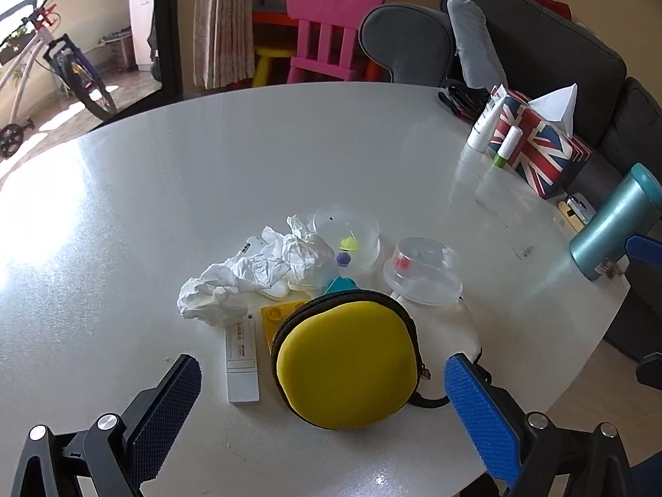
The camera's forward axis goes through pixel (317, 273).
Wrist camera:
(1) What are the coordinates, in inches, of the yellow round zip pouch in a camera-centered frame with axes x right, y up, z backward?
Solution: (0.4, -1.6, -5.4)
